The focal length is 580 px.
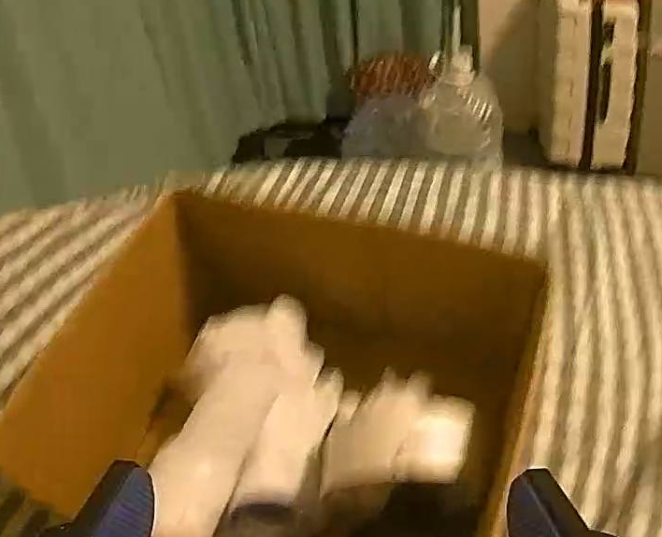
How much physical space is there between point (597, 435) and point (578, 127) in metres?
1.564

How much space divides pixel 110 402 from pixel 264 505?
10.8 cm

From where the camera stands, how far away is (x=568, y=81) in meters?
1.538

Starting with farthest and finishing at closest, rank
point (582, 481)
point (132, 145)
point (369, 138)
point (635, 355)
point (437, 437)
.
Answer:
1. point (369, 138)
2. point (132, 145)
3. point (635, 355)
4. point (582, 481)
5. point (437, 437)

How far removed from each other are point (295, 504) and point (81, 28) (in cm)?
120.4

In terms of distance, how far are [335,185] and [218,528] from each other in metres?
0.352

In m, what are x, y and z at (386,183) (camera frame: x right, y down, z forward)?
(0.051, -0.078, 0.518)

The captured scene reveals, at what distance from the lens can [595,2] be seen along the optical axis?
53.39 inches

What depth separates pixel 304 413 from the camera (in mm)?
277

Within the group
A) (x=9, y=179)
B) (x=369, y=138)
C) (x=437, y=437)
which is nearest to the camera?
(x=437, y=437)

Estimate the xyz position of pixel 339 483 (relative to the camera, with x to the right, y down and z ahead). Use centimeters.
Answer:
(0.4, 9.1, 22.9)

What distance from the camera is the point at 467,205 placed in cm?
47.3

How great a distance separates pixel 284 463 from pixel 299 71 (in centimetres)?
198.8

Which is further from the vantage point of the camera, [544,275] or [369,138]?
[369,138]

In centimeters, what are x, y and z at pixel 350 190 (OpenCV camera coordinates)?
(1.7, -7.1, 51.5)

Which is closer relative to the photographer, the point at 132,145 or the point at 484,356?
the point at 484,356

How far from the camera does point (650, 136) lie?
1.586 m

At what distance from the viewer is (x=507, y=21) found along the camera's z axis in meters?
1.859

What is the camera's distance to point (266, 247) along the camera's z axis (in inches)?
12.33

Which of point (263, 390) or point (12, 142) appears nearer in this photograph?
point (263, 390)

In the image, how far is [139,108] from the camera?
1.382 meters

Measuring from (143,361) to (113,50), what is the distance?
3.818 ft

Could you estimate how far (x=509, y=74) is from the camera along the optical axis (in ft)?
6.469
